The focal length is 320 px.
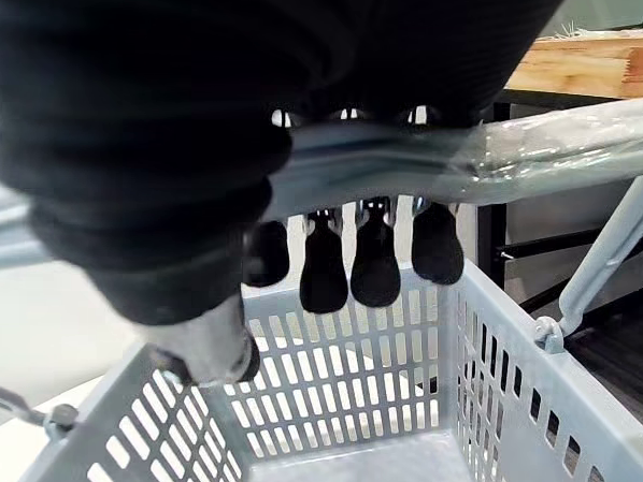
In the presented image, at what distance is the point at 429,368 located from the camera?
0.989 ft

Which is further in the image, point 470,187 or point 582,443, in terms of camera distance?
point 582,443

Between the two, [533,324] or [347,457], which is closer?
[533,324]

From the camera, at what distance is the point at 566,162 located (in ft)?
0.265

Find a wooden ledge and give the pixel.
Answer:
[599,70]

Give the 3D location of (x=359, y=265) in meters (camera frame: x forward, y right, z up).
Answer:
(0.118, 0.014, -0.009)

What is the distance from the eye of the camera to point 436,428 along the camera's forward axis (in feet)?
1.037

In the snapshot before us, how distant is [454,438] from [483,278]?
0.602 feet

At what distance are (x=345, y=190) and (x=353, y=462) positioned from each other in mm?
327

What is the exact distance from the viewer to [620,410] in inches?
4.95

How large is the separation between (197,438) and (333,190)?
27.6 centimetres

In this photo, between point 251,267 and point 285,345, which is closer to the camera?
point 251,267

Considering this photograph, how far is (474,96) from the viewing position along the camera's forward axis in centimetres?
7.8

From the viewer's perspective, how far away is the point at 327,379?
30.0cm

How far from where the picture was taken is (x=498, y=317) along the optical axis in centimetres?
19.8

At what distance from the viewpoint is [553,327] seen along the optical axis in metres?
0.161

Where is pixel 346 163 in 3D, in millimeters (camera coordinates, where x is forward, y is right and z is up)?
(77, 6, 18)

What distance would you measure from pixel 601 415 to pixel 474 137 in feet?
0.425
